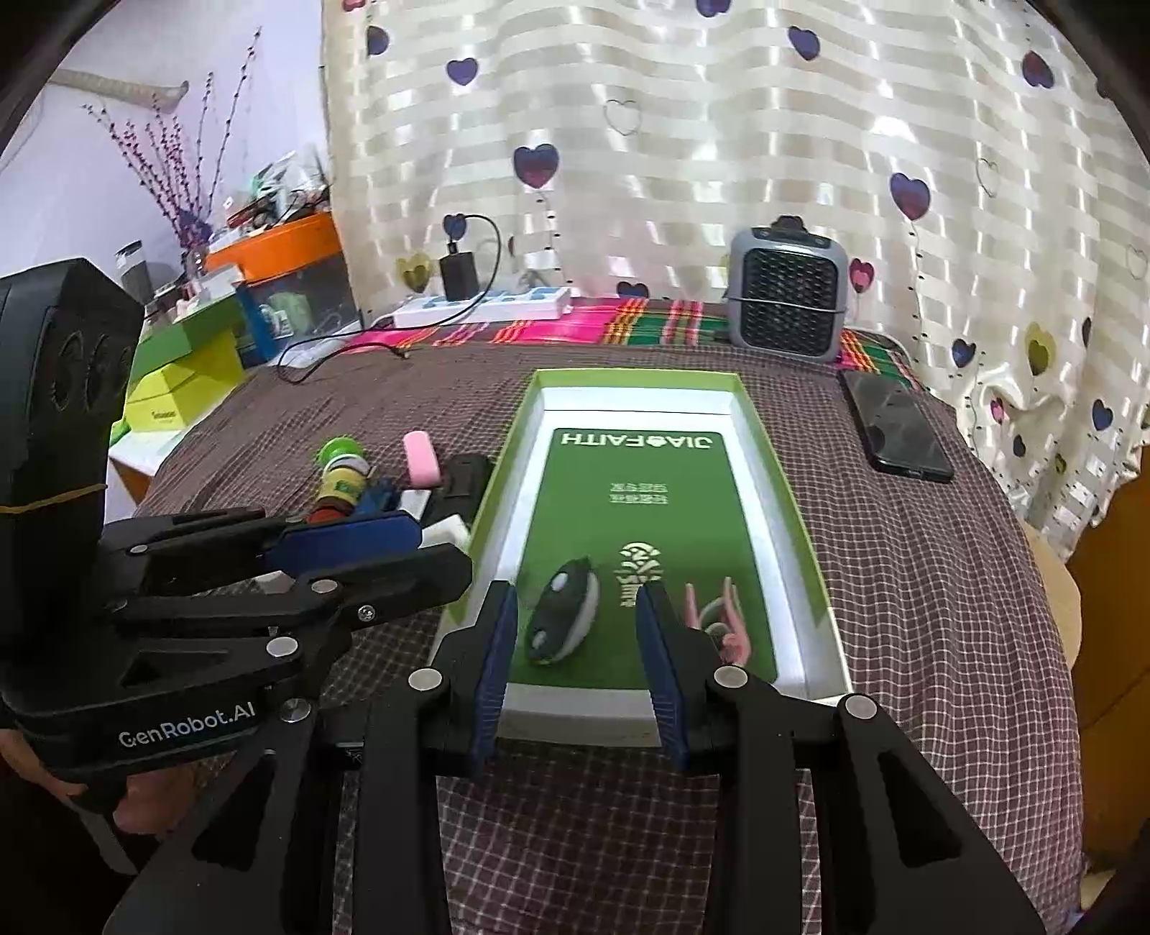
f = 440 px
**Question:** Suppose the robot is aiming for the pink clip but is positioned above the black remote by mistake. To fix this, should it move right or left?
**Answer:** right

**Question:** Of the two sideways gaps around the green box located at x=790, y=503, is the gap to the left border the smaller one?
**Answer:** no

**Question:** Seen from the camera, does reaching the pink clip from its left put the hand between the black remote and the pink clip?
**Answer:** yes

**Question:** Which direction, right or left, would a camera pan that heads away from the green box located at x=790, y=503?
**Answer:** left

